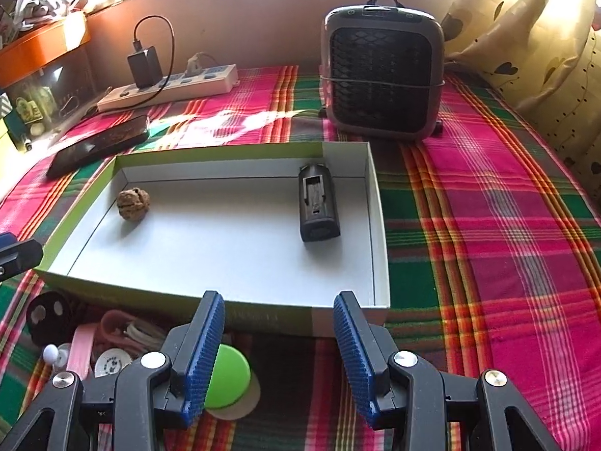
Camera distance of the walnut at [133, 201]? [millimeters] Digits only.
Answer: 239
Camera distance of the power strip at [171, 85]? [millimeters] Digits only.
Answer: 448
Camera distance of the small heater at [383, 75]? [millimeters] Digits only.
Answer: 250
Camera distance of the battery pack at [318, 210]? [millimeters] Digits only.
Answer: 207
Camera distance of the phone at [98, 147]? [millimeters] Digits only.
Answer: 359
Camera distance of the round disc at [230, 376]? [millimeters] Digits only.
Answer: 129
